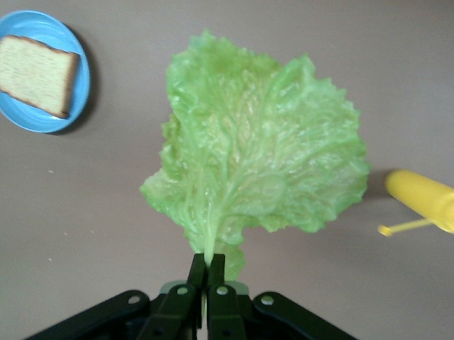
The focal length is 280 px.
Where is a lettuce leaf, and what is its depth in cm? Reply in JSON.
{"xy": [264, 150], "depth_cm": 13.9}
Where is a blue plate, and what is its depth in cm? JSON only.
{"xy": [38, 26], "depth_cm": 44.8}
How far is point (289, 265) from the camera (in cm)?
49.6
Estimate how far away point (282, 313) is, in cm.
10.1
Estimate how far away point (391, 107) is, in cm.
41.7
